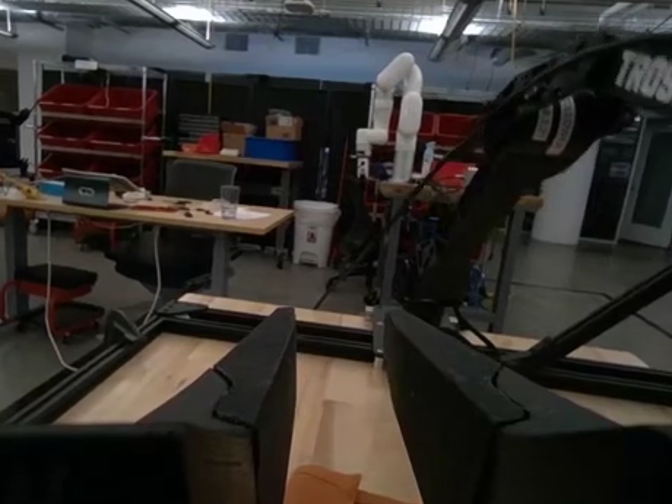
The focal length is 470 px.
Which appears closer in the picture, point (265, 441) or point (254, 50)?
point (265, 441)

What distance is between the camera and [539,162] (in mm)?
421

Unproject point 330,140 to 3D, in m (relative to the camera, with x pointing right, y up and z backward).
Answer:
(-0.057, 1.033, -4.415)

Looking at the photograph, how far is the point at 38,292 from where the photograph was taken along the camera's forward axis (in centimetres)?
254.0

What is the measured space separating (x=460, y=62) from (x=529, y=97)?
5130 millimetres

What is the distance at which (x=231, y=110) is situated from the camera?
4517 millimetres

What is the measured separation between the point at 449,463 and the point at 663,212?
6.469 m

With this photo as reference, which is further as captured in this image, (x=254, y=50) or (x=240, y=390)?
(x=254, y=50)

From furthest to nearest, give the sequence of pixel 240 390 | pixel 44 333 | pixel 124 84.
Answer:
pixel 124 84 > pixel 44 333 > pixel 240 390

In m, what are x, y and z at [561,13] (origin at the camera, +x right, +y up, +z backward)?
(2.036, 2.160, -4.426)

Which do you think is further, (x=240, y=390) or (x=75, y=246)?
(x=75, y=246)

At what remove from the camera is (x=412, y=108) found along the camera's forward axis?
2.267 m

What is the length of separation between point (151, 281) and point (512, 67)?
424.9 cm

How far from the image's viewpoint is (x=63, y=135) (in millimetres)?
3756

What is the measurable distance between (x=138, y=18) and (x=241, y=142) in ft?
6.654

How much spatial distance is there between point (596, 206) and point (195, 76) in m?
4.591

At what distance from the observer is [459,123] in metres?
3.678

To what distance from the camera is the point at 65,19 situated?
4.893m

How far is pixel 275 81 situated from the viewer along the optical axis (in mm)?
4432

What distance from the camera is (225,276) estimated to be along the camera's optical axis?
7.990ft

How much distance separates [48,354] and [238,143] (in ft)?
8.119

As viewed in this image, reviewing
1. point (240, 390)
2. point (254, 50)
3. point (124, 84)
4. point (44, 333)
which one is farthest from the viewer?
point (254, 50)

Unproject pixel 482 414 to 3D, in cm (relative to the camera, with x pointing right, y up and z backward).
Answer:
(1.9, -2.1, -6.3)
